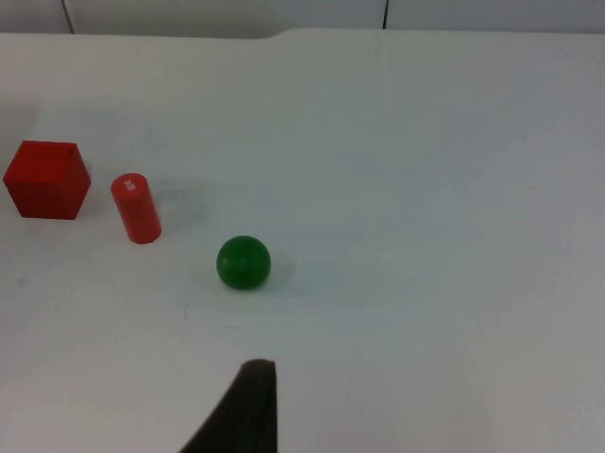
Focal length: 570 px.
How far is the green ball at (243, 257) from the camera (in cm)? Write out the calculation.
Physical span ≈ 4.2 cm
Edge pixels: (243, 236), (243, 289)
Span in pixels = 289 - 236 = 53 px
Depth = focal length * physical span / span in pixels = 570 * 4.2 / 53 = 45.2 cm
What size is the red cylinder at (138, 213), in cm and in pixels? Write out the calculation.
Physical span ≈ 6.5 cm
Edge pixels: (125, 174), (148, 243)
Span in pixels = sqrt((148 - 125)^2 + (243 - 174)^2) = 73 px
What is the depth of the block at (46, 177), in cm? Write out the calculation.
Physical span ≈ 6.7 cm
Edge pixels: (44, 217), (48, 142)
Span in pixels = sqrt((48 - 44)^2 + (217 - 142)^2) = 75 px
Depth = focal length * physical span / span in pixels = 570 * 6.7 / 75 = 50.9 cm
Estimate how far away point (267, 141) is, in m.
0.593
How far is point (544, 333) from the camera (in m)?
0.446
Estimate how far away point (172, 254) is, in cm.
49.6
